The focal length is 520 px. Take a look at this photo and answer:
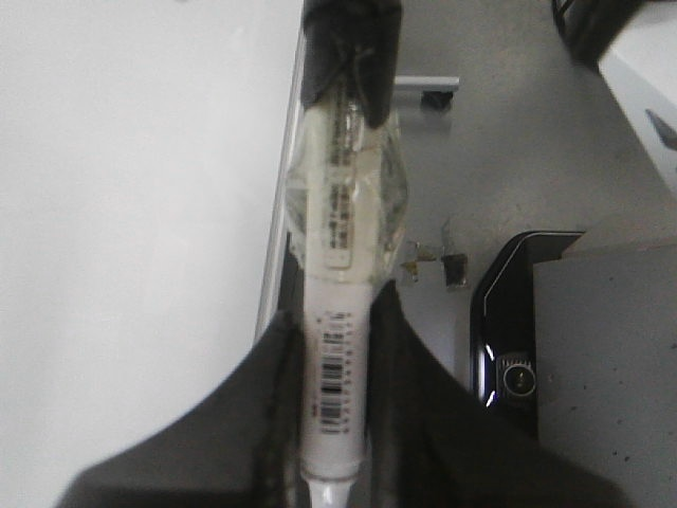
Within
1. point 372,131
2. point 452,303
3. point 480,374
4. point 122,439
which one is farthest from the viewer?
point 452,303

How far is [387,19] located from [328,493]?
0.322 feet

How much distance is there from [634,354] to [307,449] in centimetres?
55.1

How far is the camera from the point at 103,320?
0.325 meters

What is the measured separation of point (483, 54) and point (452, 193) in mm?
300

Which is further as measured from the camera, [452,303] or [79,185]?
[452,303]

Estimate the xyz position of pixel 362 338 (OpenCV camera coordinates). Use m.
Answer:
(0.005, 0.022, 0.110)

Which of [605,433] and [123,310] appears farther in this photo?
[605,433]

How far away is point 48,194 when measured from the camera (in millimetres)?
305

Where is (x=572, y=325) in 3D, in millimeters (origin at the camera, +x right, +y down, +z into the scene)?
(304, 121, 684)

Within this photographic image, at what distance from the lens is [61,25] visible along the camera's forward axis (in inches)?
12.39

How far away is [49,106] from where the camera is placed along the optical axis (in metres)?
0.307

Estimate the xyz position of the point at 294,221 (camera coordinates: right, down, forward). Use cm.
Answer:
(-1.0, -0.2, 11.7)

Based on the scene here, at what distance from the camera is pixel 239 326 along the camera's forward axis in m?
0.402

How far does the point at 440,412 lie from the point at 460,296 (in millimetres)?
939

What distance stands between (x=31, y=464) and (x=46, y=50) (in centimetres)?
23.5

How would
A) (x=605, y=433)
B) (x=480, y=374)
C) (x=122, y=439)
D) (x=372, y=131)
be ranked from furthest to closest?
(x=480, y=374)
(x=605, y=433)
(x=122, y=439)
(x=372, y=131)

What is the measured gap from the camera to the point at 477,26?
1097 millimetres

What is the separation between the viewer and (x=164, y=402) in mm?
353

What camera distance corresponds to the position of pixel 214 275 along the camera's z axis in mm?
387

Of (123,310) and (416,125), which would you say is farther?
(416,125)

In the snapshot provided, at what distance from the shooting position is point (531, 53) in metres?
1.067

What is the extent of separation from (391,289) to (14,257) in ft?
0.847
